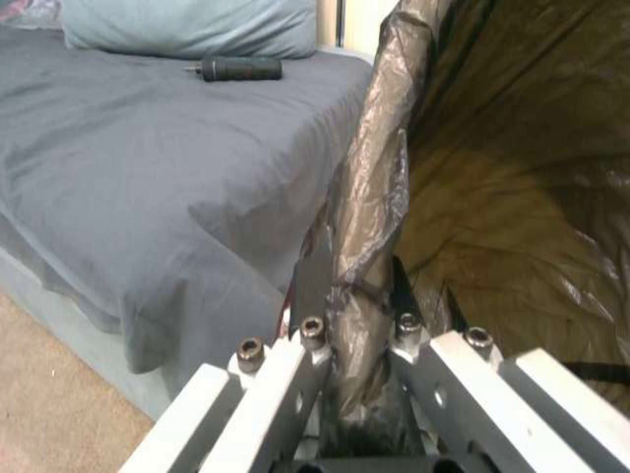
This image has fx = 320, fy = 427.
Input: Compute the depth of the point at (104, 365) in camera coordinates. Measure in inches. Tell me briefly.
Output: 19.5 inches.
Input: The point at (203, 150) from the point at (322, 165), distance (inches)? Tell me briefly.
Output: Looks like 8.4 inches.
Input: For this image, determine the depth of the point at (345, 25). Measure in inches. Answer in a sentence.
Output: It's about 34.8 inches away.
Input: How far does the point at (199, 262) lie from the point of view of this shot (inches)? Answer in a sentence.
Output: I'd say 13.0 inches.
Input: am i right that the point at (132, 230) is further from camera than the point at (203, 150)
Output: nope
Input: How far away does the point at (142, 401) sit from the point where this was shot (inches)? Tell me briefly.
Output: Somewhere near 18.9 inches.
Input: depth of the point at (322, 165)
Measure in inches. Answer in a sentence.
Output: It's roughly 22.5 inches from the lens.
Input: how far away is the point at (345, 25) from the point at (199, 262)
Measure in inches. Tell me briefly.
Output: 29.3 inches or so.
